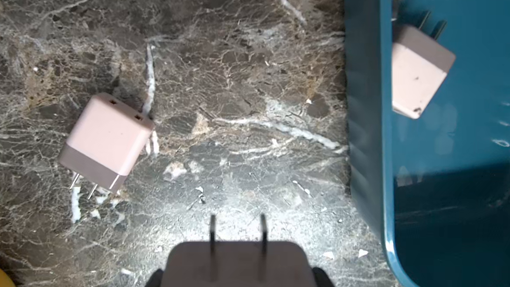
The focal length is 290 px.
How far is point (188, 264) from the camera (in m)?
0.077
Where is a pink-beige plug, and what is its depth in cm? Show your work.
Position in the image: (109, 135)
Opposite edges: (72, 130), (133, 165)
Span in the image = √((133 - 72)² + (165 - 130)²) = 70 px
Real span ≈ 4.0 cm
Depth = focal length · real span / span in the image = 290 · 4.0 / 70 = 16.6 cm
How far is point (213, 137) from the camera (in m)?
0.208
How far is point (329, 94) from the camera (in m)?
0.209
